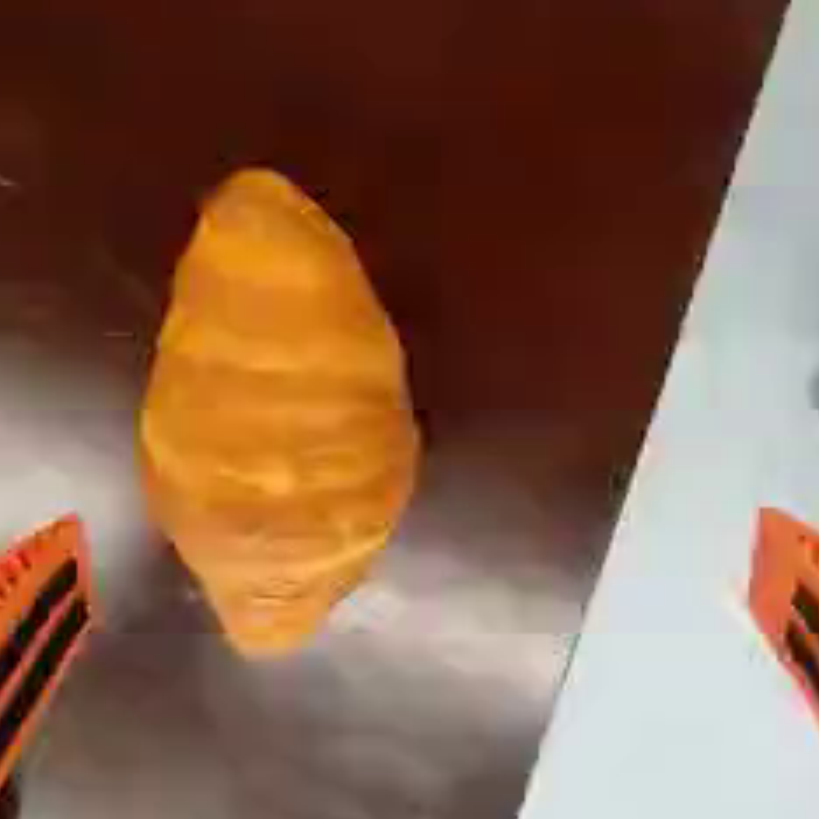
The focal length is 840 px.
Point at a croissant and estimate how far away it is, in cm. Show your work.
Position in the image: (281, 439)
Endpoints: (141, 437), (405, 384)
Size in pixels = √((405 − 141)² + (437 − 384)²) = 269 px
Real size ≈ 6.4 cm
Depth = focal length × real size ÷ size in pixels = 840 × 6.4 ÷ 269 = 20.0 cm
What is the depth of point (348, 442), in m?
0.20
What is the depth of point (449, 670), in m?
0.28
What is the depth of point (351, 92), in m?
0.19
